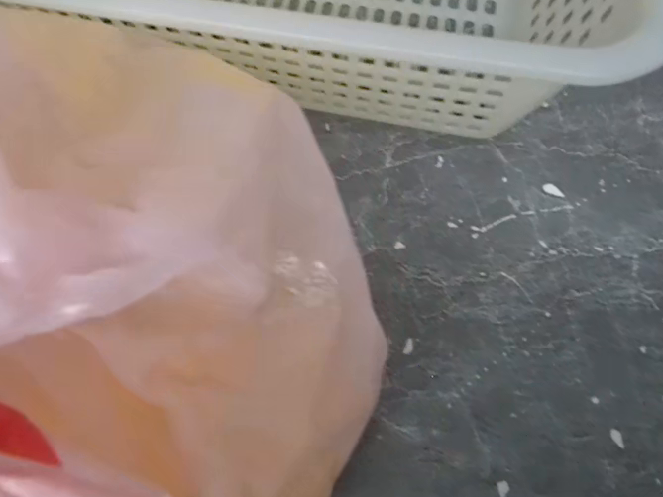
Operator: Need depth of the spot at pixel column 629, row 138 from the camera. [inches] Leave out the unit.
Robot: 13.8
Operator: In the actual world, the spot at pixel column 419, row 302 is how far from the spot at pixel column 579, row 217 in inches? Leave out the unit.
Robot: 3.3
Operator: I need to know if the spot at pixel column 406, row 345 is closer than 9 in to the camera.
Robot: no
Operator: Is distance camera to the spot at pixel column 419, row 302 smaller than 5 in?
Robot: no
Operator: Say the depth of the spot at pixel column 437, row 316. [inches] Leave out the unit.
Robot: 12.3
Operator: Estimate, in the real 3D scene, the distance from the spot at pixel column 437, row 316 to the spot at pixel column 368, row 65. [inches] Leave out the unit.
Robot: 4.3
